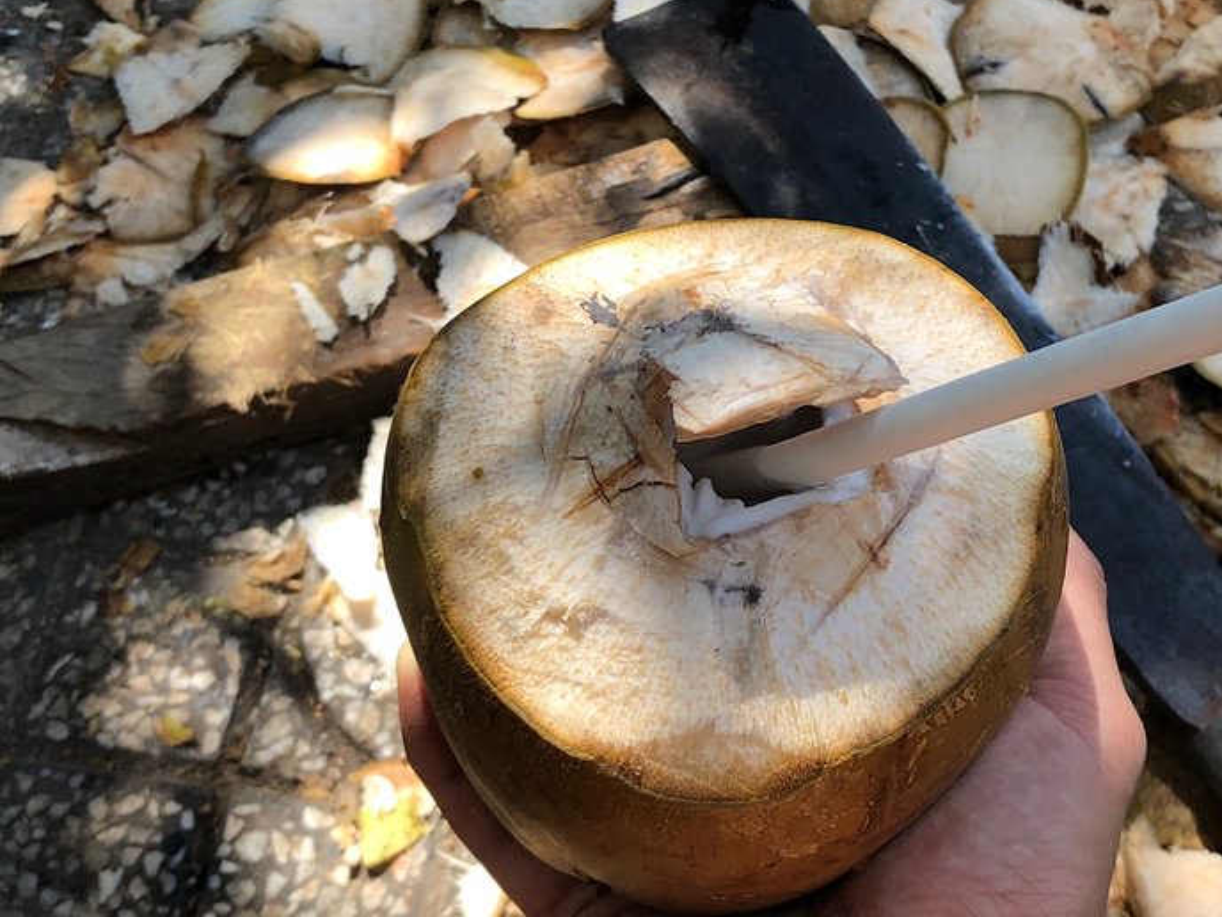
Could you work out the distance between the machete blade at x=888, y=187 and the white coconut peel piece at x=1038, y=59?
Answer:
It comes to 14.8 cm.
I'd like to know which is nearer the camera: the machete blade at x=888, y=187 or the coconut at x=706, y=599.
Answer:
Pretty sure it's the coconut.
Work out how far the point at x=205, y=318 is from the camera's viewpoint.
Answer:
Roughly 59.3 cm from the viewpoint.
How far away does the white coconut peel piece at x=1038, y=59 sit from the point where this was shot?
Answer:
Roughly 70.2 cm.
Depth estimate for the point at x=807, y=725, please.
Answer:
40.0 cm from the camera.
Who's closer to the camera, the point at x=457, y=390 or the point at x=41, y=223?
Answer:
It's the point at x=457, y=390.
